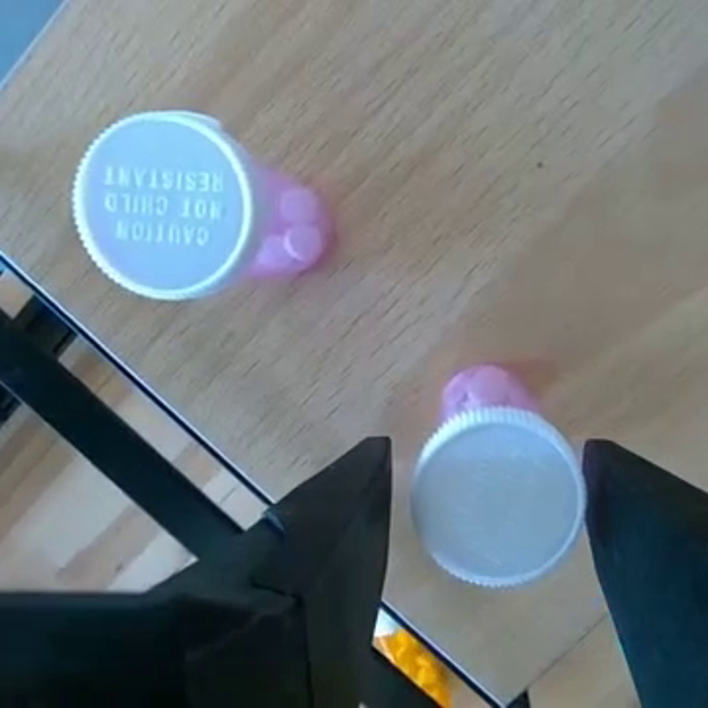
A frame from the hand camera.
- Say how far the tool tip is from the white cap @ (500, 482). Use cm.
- Looks like 1.7 centimeters.
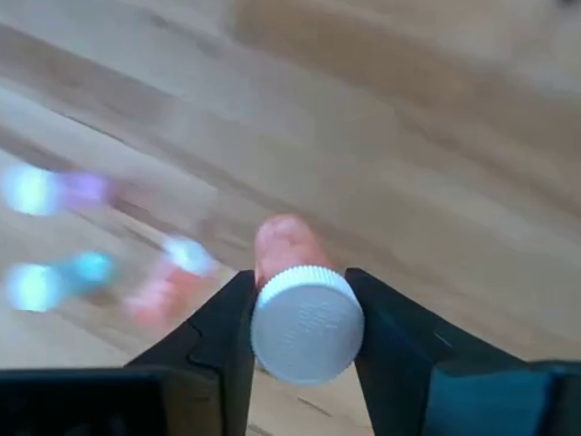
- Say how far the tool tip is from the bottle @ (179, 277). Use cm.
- Looks like 17.2 centimeters.
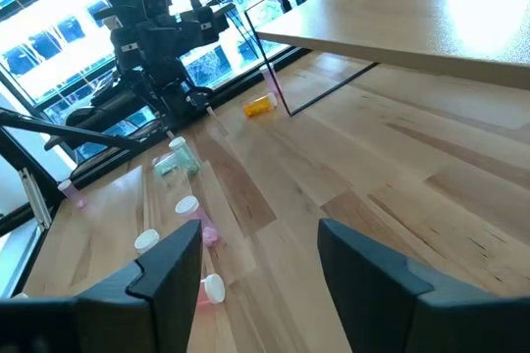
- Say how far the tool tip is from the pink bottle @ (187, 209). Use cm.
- Looks like 24.3 centimeters.
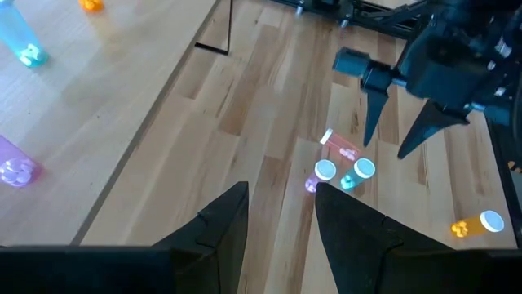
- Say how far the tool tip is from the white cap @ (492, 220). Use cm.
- Looks like 38.0 centimeters.
